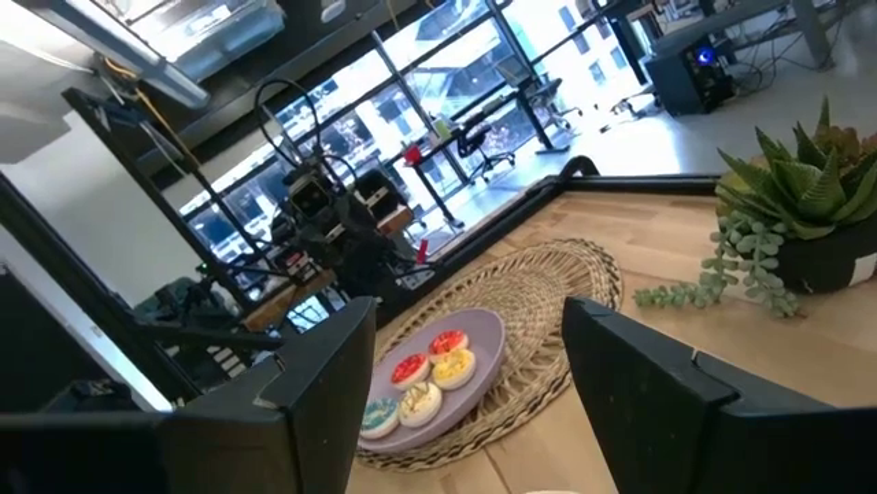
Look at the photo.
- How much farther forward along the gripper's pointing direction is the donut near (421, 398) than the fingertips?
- 25.7 cm
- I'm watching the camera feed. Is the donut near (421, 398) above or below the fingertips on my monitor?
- below
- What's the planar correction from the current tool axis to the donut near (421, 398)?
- left 2.5 cm / down 23.7 cm
